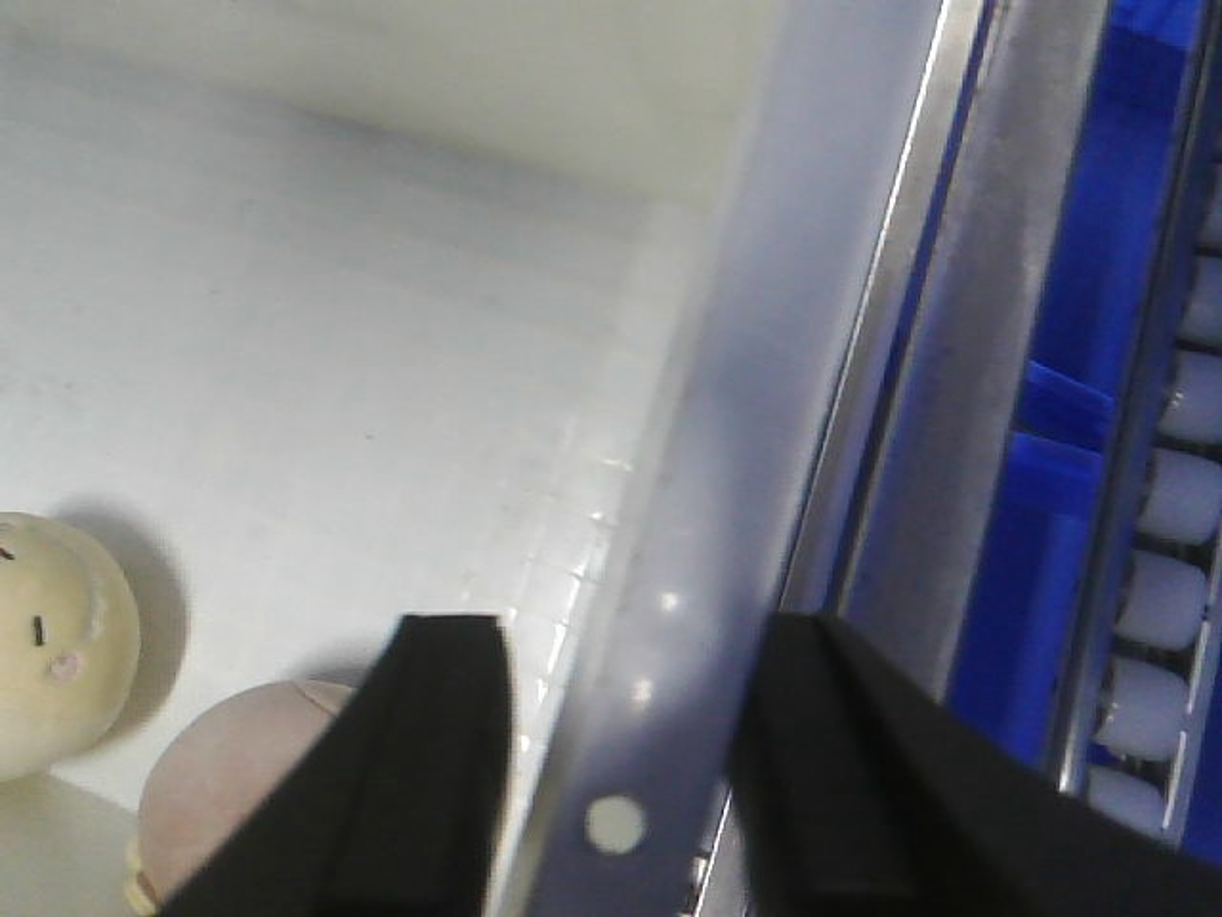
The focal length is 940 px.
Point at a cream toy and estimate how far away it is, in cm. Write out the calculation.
Pixel: (58, 640)
Edge pixels: (71, 526), (71, 757)
Apparent size = 757 − 526 = 231 px
Real size ≈ 7.1 cm
Depth = focal length × real size ÷ apparent size = 940 × 7.1 ÷ 231 = 28.9 cm
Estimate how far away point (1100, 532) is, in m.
0.307
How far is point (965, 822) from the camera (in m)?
0.072
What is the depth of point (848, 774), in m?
0.086
